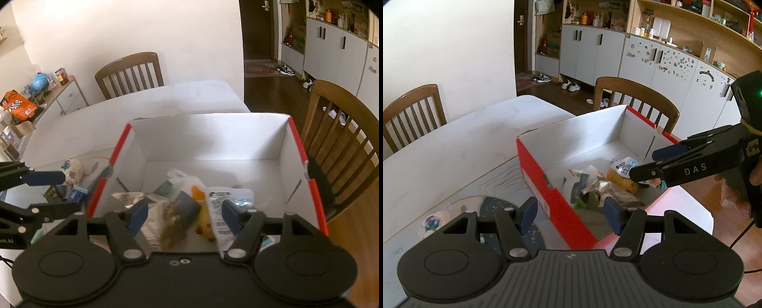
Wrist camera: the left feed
[request] How much distance separates the camera from the small plush doll at (73,172)? A rough figure will do. Use a full sentence.
[reply] Seen from the camera, the small plush doll at (73,172) lies at a depth of 35 cm.
[request] The yellow toy at (205,225) is it farther from camera than the point at (88,186)? Return a boolean.
[reply] false
[request] Camera distance of the point at (217,141)? A rough figure will do. Use a full sentence.
[reply] From the lens, the point at (217,141) is about 31 cm away.
[request] closest to cam between the point at (154,182) and the point at (284,47)? Use a full sentence.
[reply] In this photo, of the point at (154,182) and the point at (284,47), the one closer to the camera is the point at (154,182).
